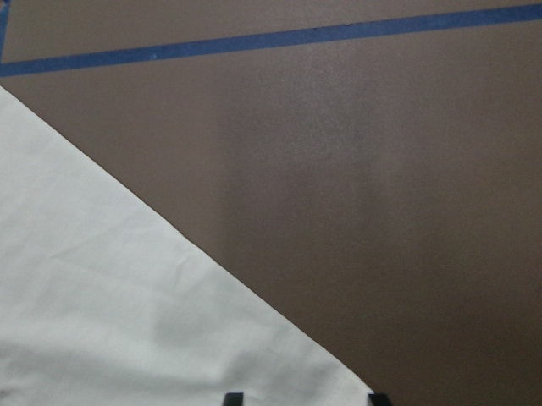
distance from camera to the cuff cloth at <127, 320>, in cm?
~20 cm

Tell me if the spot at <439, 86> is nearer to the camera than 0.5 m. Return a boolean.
true

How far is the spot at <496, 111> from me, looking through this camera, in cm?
~21 cm

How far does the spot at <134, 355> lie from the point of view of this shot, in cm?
~20 cm

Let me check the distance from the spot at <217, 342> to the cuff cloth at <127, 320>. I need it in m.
~0.05 m

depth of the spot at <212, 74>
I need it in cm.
~23 cm

